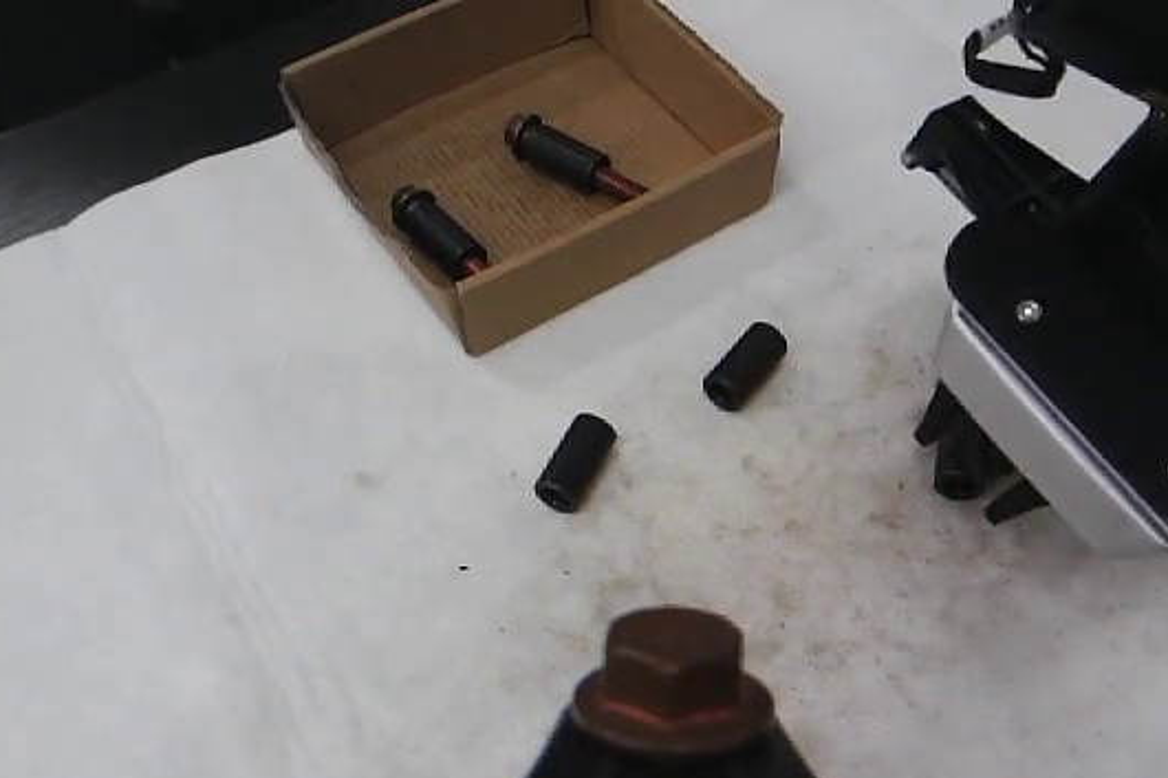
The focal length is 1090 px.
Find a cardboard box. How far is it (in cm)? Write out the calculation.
Location: (411, 100)
Endpoints: (368, 219), (703, 46)
Apparent size = √((703 - 368)² + (219 - 46)²) = 377 px
Actual size ≈ 16.3 cm
Distance from the camera = focal length × actual size / apparent size = 1090 × 16.3 / 377 = 47.1 cm
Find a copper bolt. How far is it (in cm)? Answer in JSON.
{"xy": [671, 693], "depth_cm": 10.2}
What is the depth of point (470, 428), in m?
0.41
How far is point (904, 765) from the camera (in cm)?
34.3
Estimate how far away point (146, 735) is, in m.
0.35
